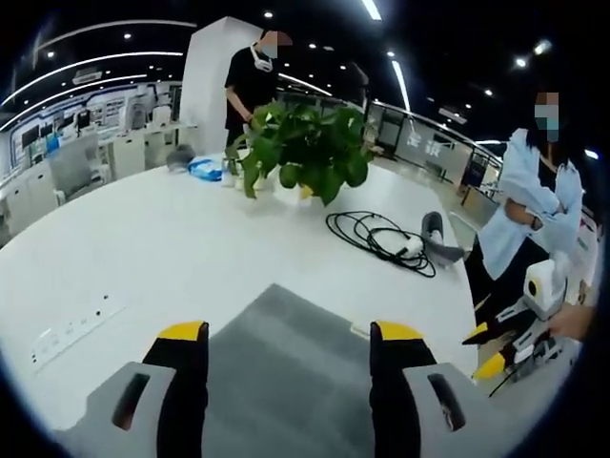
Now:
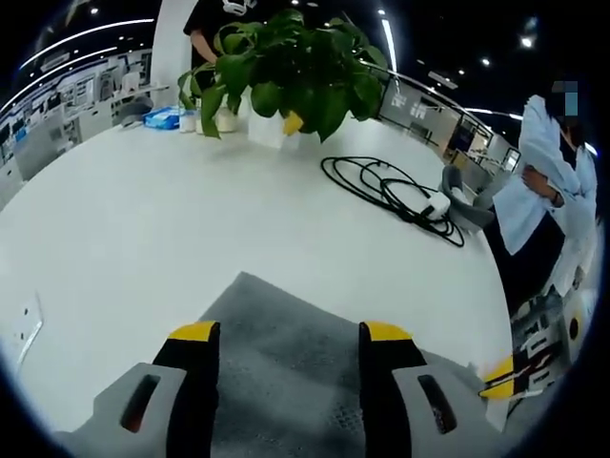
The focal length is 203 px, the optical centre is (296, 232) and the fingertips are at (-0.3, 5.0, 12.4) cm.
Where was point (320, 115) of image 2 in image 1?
[324, 188]
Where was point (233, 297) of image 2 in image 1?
[266, 299]
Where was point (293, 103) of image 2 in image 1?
[306, 179]
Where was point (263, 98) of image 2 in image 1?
[287, 176]
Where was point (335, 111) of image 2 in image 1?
[333, 185]
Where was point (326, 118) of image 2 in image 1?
[327, 190]
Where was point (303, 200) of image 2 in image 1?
[310, 246]
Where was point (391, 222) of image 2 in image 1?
[371, 262]
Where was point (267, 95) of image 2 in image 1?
[289, 174]
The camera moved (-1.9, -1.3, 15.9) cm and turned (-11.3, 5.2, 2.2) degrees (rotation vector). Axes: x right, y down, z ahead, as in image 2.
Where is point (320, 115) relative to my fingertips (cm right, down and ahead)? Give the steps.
In image 1: (324, 188)
Lens distortion: too large to triangulate
Estimated depth: about 25.0 cm
Right of the camera: about 3.4 cm
Down from the camera: about -16.4 cm
From the fingertips = (right, down, depth) - fingertips = (3.4, -16.4, 25.0) - (-0.3, 5.0, 12.4) = (3.7, -21.4, 12.6) cm
If I closed now, would that point be between the fingertips? no
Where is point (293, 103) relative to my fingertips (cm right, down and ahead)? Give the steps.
In image 1: (306, 179)
Lens distortion: too large to triangulate
Estimated depth: about 25.0 cm
Right of the camera: about -0.5 cm
Down from the camera: about -18.6 cm
From the fingertips = (right, down, depth) - fingertips = (-0.5, -18.6, 25.0) - (-0.3, 5.0, 12.4) = (-0.2, -23.6, 12.6) cm
If I closed now, would that point be between the fingertips? no
